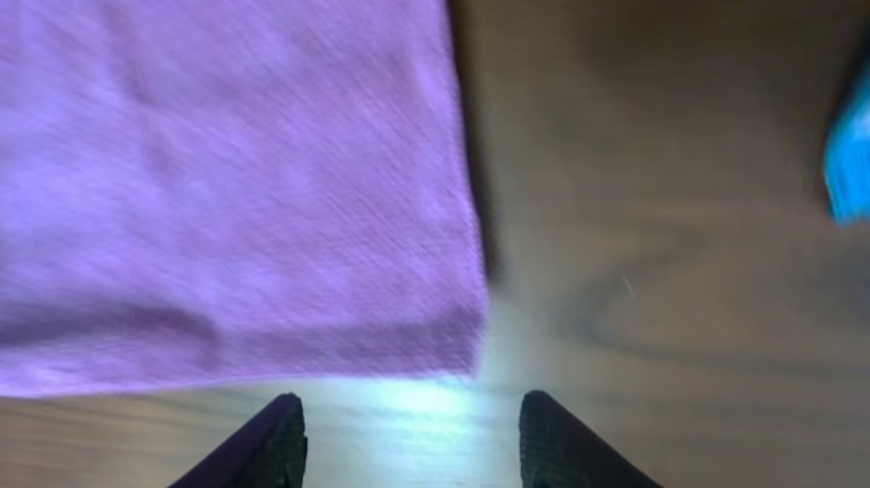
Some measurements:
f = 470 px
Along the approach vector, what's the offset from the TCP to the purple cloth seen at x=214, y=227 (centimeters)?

13.9 centimeters

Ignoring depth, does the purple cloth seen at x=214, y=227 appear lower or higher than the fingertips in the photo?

higher

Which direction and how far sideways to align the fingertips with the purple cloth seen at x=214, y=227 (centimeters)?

left: 9.4 centimeters

